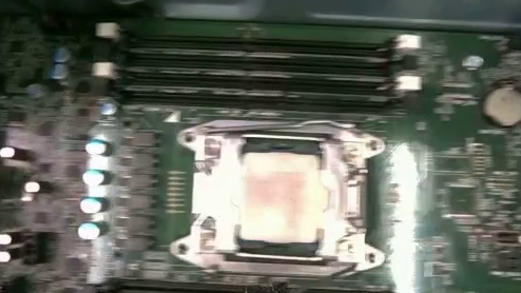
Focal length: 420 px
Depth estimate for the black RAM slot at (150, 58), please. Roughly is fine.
About 22 cm

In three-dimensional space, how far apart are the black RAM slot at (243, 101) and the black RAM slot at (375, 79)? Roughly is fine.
About 7 cm

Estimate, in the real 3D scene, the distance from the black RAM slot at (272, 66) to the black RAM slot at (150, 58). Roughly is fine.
About 6 cm

